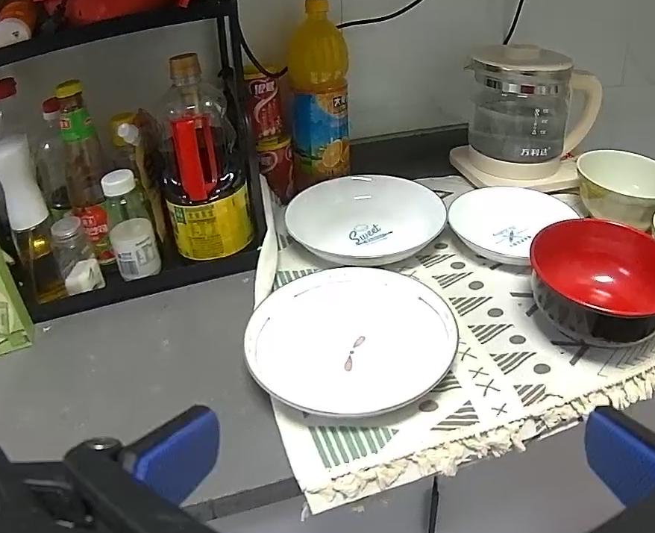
Work out how far the spot at pixel (212,499) is from the spot at pixel (334,362). I need it in mm. Format: JSON Answer: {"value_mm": 179}
Which sits in front relative to the camera, the spot at pixel (562,525) or the spot at pixel (212,499)? Format: JSON Answer: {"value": "spot at pixel (212,499)"}
Report the depth value at the spot at pixel (430,166). I need it in mm. Format: JSON Answer: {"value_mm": 865}
What's the distance to the spot at pixel (483,366) from the camera position? I need it in mm. Format: JSON Answer: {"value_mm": 520}
